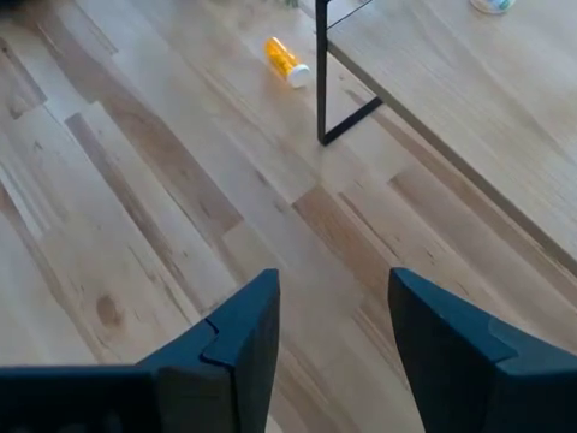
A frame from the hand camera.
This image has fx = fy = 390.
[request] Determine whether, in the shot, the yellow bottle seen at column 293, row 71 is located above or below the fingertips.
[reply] Above
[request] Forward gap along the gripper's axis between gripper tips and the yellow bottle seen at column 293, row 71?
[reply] About 14.8 inches
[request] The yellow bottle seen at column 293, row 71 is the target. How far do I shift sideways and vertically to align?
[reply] Left by 0.9 inches / up by 2.2 inches
